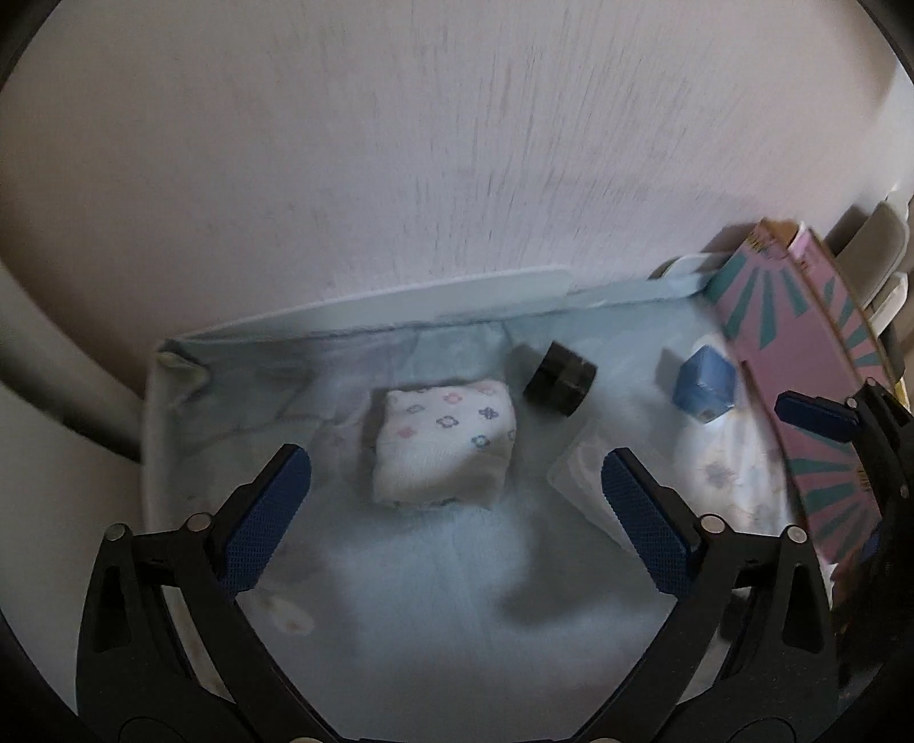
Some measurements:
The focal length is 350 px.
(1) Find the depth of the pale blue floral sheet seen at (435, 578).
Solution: 158 millimeters
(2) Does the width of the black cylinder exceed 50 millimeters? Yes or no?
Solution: no
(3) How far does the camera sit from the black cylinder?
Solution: 194 millimeters
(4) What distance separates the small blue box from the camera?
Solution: 192 millimeters
